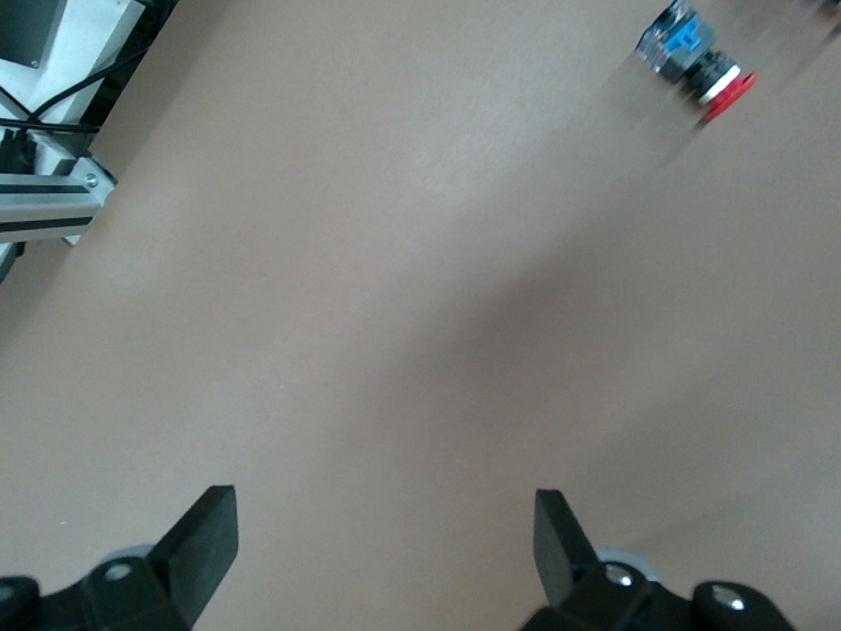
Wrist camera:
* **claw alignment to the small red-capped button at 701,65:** 20.3 cm to the right / 21.1 cm up
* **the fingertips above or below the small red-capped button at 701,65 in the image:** below
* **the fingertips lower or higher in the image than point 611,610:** higher
